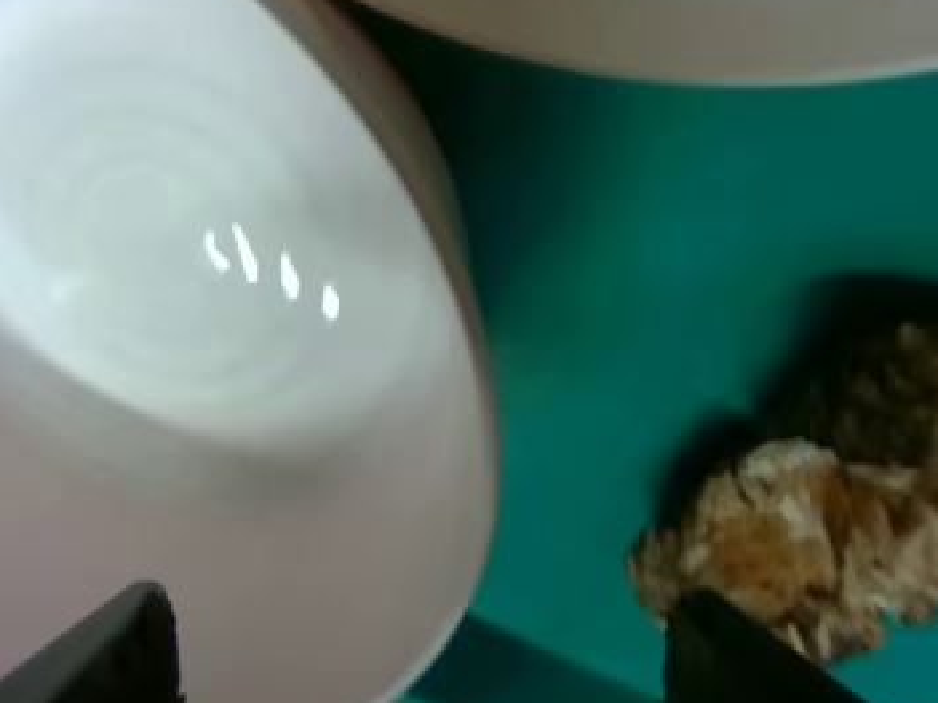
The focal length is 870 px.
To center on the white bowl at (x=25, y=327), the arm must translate left.
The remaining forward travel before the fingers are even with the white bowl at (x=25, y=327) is 6.0 centimeters.
